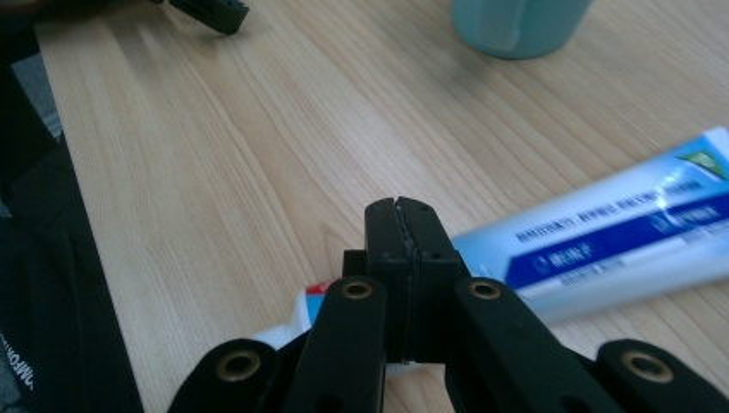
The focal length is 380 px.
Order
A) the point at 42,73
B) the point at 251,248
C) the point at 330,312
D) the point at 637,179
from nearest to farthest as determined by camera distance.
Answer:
the point at 330,312, the point at 637,179, the point at 251,248, the point at 42,73

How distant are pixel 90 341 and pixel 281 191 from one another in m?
0.108

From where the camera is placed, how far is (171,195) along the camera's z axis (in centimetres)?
19.3

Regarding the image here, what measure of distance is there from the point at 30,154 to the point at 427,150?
23.9 cm

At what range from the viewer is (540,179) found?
16.9cm

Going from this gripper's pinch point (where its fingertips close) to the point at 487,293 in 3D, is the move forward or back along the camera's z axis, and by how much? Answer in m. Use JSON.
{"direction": "back", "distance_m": 0.041}

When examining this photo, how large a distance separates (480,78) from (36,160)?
26.3 centimetres

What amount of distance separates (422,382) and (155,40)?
0.262 m

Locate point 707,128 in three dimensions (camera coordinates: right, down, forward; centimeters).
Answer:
(15.6, -3.5, 16.8)

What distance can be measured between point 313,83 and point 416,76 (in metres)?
0.058

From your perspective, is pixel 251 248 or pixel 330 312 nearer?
pixel 330 312

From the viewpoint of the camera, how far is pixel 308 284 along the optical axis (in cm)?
16.3

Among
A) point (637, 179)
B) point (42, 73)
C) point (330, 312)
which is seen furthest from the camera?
point (42, 73)

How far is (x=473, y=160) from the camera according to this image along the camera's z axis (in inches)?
6.98

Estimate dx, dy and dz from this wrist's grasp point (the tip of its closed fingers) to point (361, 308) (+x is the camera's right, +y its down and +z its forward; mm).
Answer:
(-9, 11, -47)

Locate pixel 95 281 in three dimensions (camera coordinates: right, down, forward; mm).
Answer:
(-130, 36, 179)

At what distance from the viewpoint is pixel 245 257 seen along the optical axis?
0.566ft

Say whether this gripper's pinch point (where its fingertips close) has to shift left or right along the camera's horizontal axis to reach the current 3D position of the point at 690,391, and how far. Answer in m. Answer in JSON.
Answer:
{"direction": "right", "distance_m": 0.035}

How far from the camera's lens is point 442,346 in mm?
78

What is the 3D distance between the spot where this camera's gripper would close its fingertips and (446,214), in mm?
62

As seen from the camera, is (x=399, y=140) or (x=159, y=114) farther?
(x=159, y=114)

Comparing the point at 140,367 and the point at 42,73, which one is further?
the point at 42,73

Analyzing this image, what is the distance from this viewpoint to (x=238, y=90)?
0.218 m

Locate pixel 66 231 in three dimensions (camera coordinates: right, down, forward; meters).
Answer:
(-0.157, 0.013, 0.195)

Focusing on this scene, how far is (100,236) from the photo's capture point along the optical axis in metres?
0.188

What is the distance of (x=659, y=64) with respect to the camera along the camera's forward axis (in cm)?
18.6

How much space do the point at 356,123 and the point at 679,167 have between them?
0.459 ft
